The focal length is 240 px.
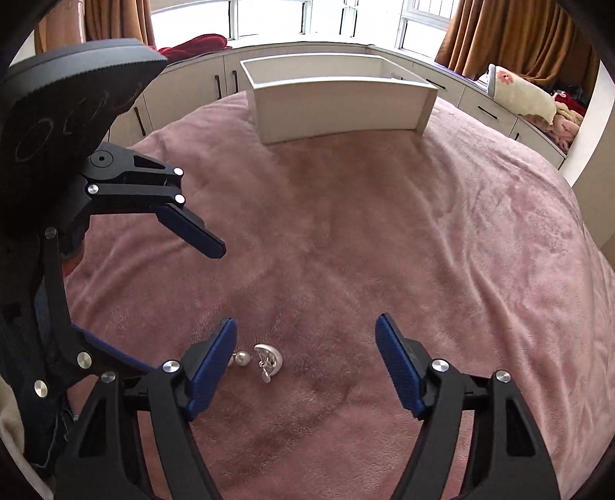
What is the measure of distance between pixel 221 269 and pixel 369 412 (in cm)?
17.1

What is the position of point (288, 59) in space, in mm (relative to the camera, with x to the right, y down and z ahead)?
(-33, -354, 315)

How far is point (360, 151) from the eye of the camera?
0.297 meters

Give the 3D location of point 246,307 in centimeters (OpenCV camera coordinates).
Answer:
(-5.0, 4.2, 18.7)

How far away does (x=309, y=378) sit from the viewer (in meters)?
0.160

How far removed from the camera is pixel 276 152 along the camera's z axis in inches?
11.50

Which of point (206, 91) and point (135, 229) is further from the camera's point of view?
point (206, 91)

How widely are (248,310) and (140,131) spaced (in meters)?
0.890

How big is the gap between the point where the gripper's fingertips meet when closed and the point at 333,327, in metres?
0.059

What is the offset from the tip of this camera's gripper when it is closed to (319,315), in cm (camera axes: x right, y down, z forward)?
(0.8, 1.1, 5.7)

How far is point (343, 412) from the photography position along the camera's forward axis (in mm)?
143

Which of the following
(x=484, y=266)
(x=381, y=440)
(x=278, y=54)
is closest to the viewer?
(x=381, y=440)

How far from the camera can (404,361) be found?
80mm

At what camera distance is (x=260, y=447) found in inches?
4.98

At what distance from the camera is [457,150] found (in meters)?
0.322

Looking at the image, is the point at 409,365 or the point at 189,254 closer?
the point at 409,365

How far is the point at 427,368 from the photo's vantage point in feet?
0.238

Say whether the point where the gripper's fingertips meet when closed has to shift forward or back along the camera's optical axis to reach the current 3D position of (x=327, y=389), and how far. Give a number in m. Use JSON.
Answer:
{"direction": "forward", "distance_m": 0.025}

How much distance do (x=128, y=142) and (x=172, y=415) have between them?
3.171ft

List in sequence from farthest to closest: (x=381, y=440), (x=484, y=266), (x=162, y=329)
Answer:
(x=484, y=266) → (x=162, y=329) → (x=381, y=440)

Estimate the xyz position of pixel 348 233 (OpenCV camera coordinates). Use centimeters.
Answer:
(4.0, -2.1, 22.5)

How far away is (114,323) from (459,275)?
34.1 centimetres

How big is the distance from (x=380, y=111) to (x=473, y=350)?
1.127ft

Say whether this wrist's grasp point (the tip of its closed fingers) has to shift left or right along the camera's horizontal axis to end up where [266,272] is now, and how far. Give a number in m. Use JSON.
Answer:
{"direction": "left", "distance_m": 0.037}

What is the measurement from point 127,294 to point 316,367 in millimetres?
192

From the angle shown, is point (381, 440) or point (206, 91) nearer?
point (381, 440)

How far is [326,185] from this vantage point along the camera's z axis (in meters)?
0.258
